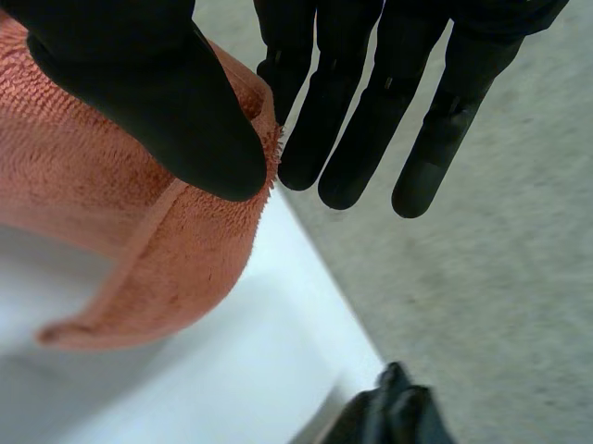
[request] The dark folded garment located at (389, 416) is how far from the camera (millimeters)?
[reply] 320 mm
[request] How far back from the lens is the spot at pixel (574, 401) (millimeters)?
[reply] 549 mm
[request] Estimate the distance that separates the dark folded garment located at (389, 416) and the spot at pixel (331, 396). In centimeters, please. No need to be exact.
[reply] 18 cm
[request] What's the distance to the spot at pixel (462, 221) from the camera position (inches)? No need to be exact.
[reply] 23 in
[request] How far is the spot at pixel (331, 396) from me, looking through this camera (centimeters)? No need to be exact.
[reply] 48 cm
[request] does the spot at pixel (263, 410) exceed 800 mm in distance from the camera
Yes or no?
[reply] no
